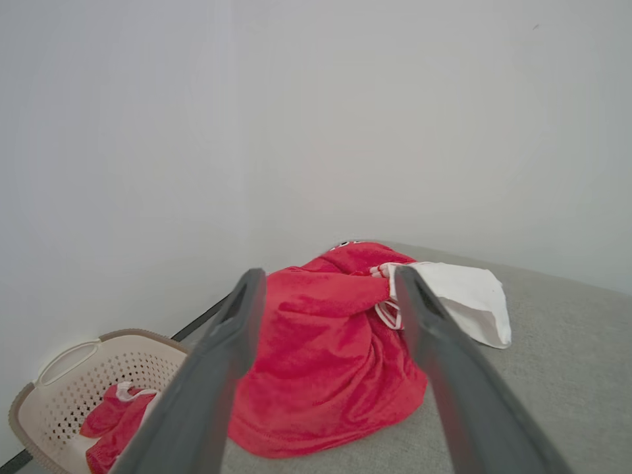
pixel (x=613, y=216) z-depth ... 50.6 centimetres
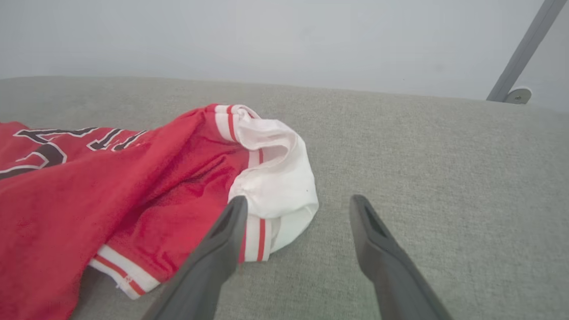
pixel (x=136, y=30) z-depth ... 47.2 centimetres
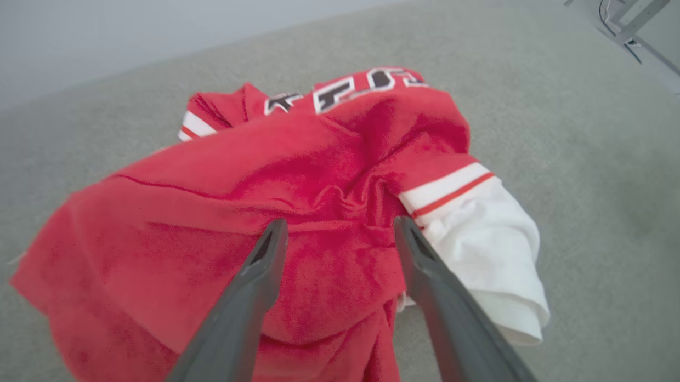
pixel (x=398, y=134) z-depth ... 15.8 centimetres
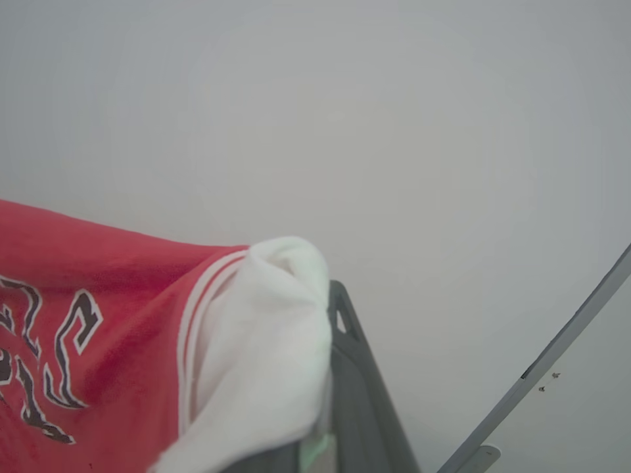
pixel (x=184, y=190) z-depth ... 50.7 centimetres
